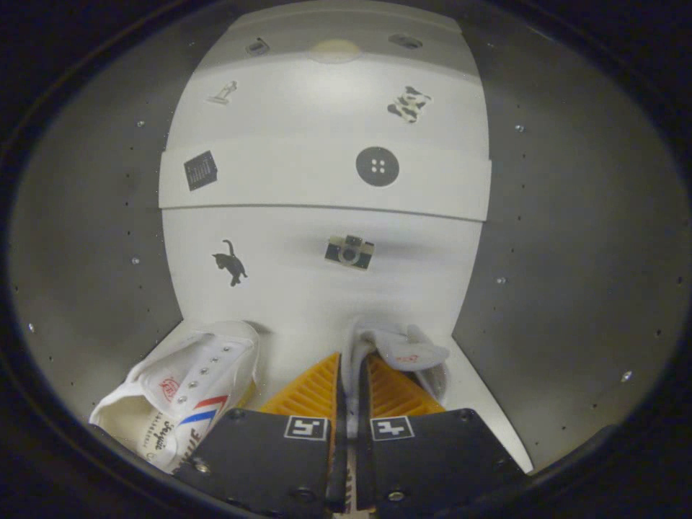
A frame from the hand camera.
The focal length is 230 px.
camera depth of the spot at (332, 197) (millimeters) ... 183
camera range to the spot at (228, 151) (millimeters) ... 167
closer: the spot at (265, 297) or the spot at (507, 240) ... spot at (507, 240)
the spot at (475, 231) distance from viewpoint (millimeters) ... 197
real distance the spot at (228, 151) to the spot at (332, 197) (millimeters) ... 110
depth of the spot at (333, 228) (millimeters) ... 192
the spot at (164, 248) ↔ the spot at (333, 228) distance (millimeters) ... 188
